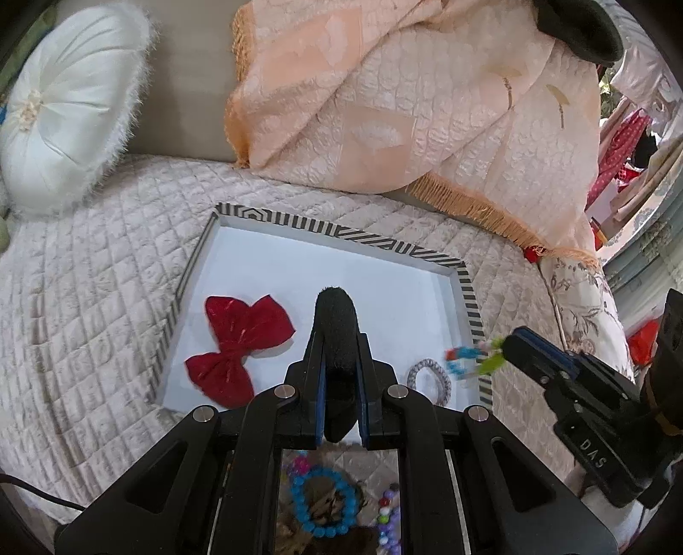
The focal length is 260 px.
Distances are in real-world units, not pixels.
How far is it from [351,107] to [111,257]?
374 millimetres

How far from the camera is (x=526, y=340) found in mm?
129

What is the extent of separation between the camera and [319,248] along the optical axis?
1.046 ft

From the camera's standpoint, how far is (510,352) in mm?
137

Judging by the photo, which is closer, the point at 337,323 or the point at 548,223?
the point at 337,323

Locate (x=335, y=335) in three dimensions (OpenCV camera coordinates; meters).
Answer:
(-0.001, 0.022, 0.104)

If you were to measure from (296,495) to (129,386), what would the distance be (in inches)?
7.05

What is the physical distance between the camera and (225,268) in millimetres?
269

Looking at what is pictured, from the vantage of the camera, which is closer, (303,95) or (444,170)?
(303,95)

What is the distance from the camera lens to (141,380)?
183 millimetres

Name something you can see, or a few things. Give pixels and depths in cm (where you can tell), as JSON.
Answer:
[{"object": "colourful green-flowered bracelet", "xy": [471, 356]}, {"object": "blue bead bracelet", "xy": [322, 499]}, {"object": "multicolour bead string", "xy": [389, 517]}, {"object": "red bow", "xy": [239, 337], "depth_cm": 21.3}, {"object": "grey scrunchie", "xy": [428, 379], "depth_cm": 26.3}, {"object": "white round cushion", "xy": [64, 110]}]

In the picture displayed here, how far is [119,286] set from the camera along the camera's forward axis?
222 millimetres

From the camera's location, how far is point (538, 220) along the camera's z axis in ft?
1.428

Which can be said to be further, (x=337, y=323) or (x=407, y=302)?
(x=407, y=302)

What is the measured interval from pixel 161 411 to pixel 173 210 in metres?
0.252

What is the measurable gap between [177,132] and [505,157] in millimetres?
557

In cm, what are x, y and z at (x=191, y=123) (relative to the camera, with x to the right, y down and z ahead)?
(-24.8, -26.5, 33.7)

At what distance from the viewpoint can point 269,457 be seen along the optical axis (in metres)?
0.053
